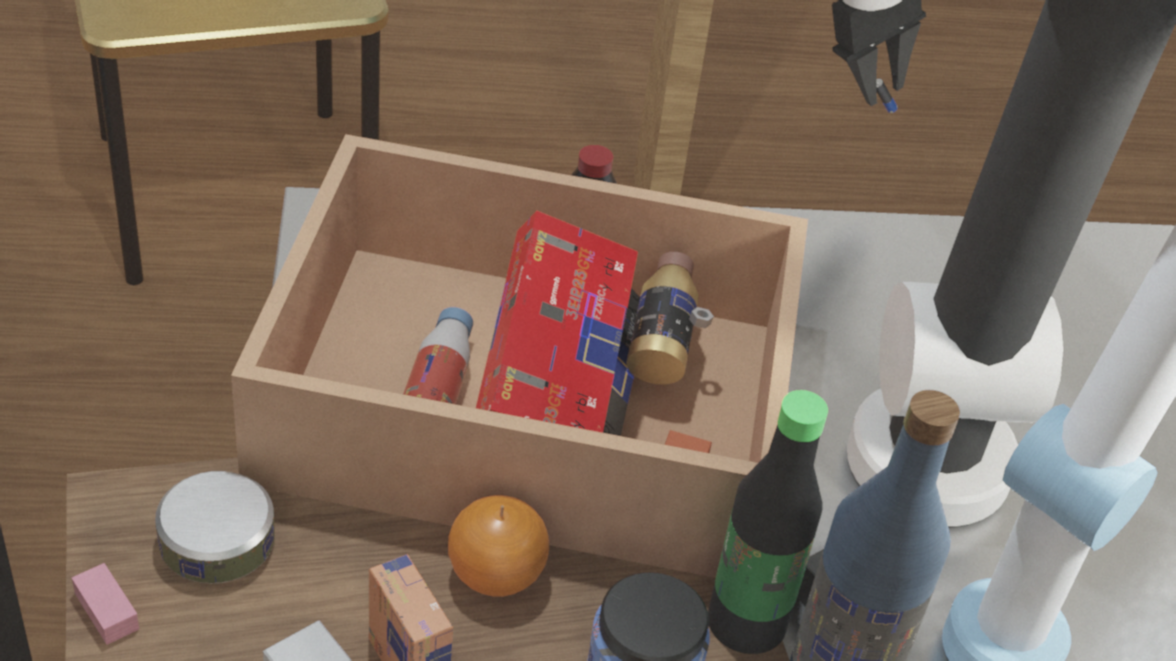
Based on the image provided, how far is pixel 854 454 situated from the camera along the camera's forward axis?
1.332 m

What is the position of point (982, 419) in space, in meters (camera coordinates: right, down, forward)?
(0.303, 0.068, 1.264)

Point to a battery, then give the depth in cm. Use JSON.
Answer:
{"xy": [886, 96], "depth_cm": 156.4}

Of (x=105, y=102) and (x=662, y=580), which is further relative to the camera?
(x=105, y=102)

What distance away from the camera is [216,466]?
1.283 metres

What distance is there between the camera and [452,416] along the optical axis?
118.2cm

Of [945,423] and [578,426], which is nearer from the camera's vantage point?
[945,423]

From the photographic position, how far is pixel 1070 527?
1075mm

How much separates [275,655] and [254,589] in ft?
0.333

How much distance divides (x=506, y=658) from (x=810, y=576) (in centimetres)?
23.3

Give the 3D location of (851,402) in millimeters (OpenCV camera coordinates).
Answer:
(225, 62, 1405)

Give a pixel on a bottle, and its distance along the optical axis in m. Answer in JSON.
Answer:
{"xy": [771, 533], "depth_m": 1.110}

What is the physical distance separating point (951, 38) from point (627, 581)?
249.3cm

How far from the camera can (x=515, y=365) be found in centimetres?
121.8

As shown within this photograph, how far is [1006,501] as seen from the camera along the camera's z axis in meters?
1.339

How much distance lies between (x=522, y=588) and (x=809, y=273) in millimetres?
477

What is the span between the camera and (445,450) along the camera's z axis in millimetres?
1206

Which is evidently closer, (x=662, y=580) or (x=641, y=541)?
(x=662, y=580)

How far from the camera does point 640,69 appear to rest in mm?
3185
